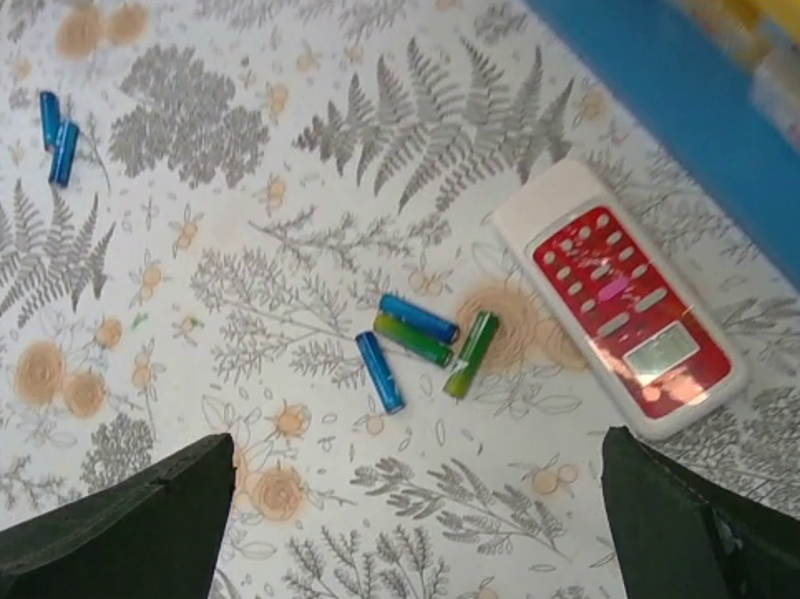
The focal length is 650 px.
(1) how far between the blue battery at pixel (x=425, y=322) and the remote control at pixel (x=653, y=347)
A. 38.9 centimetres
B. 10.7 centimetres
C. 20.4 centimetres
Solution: B
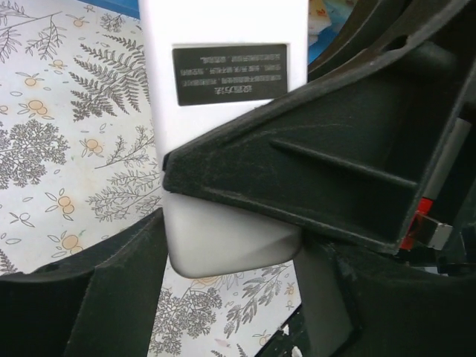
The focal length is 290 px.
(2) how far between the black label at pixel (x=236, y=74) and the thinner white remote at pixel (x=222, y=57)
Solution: 0.7 centimetres
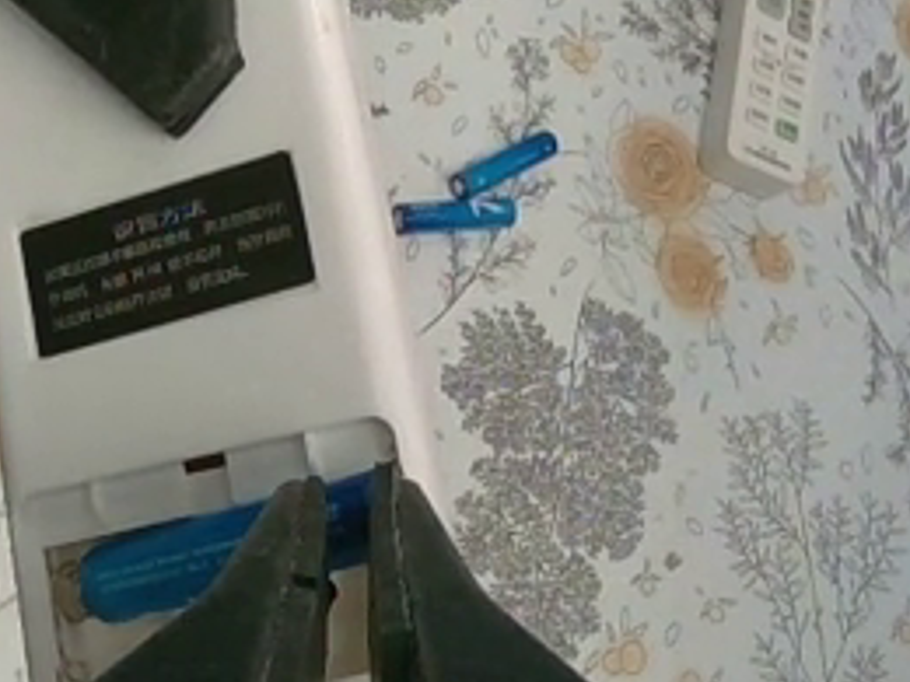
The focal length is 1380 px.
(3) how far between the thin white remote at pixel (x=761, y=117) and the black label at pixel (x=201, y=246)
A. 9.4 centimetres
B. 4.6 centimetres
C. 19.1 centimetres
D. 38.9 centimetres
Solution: D
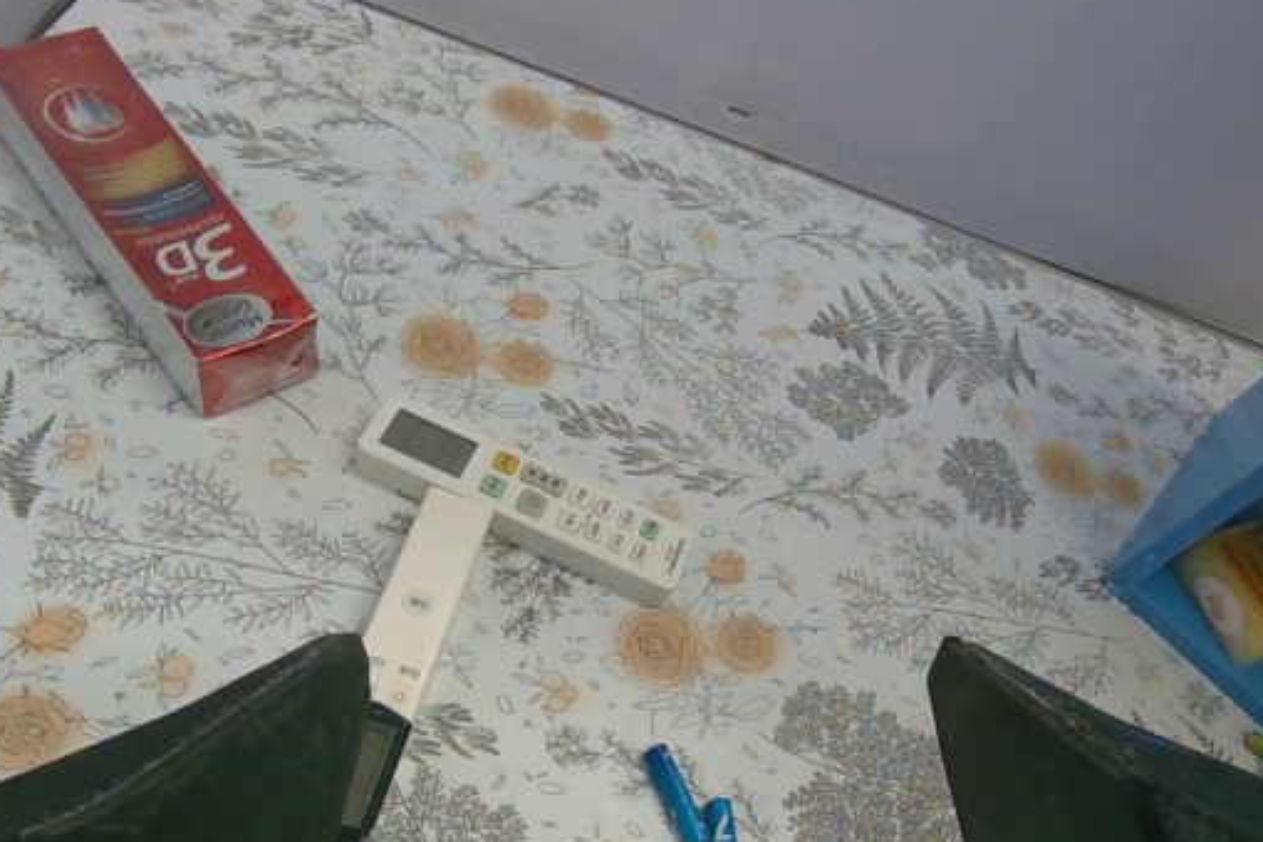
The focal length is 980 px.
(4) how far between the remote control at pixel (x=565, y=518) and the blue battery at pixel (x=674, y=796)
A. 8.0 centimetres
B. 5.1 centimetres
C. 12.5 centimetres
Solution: C
